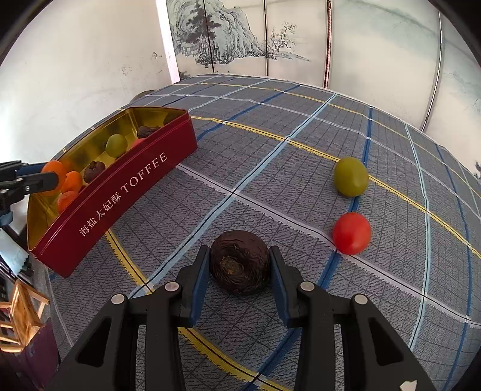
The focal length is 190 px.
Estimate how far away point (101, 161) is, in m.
0.236
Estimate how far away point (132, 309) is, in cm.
6.2
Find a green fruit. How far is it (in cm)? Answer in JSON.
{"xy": [350, 176], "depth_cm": 13.9}
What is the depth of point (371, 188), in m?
0.161
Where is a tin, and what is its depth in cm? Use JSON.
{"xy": [120, 192], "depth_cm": 15.0}
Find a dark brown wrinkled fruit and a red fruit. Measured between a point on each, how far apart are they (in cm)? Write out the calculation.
Dark brown wrinkled fruit: pixel (239, 262), depth ≈ 10.2 cm
Red fruit: pixel (351, 232), depth ≈ 10.8 cm
Gap in the image plane ≈ 7.6 cm
Depth gap = 10.8 − 10.2 = 0.6 cm
Total distance = √(gap in the image plane² + depth gap²) = √(7.6² + 0.6²) = 7.6 cm
